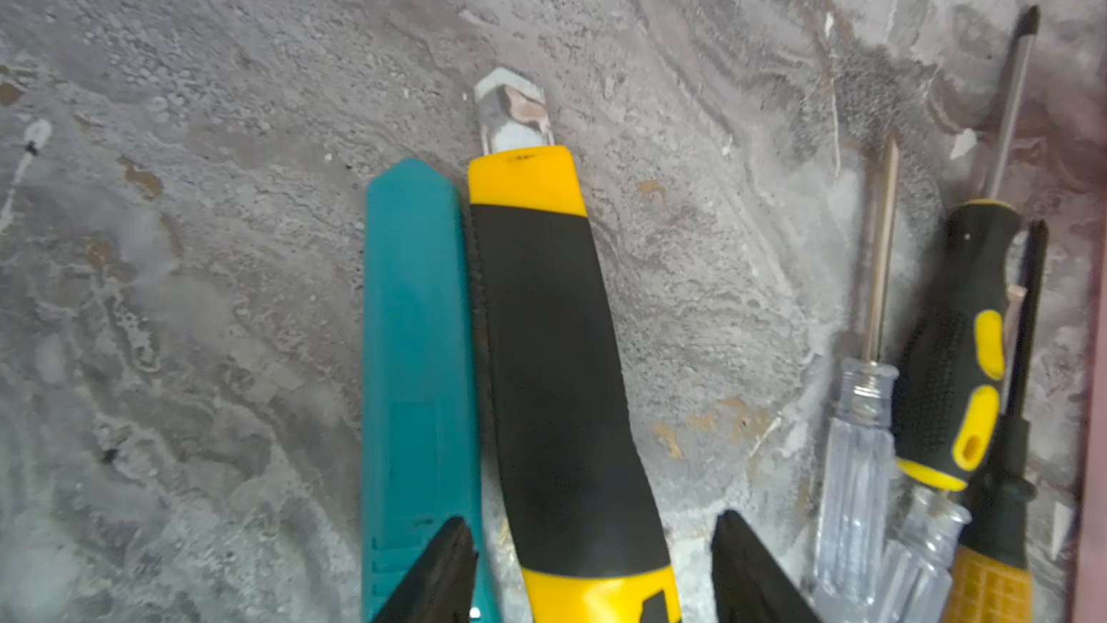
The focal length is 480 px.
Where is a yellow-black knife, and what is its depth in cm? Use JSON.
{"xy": [564, 391], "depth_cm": 12.6}
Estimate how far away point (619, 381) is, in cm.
13.0
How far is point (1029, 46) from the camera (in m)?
0.17
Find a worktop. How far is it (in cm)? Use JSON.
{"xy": [179, 124], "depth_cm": 12.1}
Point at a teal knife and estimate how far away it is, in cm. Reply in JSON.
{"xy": [413, 346], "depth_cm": 12.1}
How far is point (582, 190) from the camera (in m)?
0.14
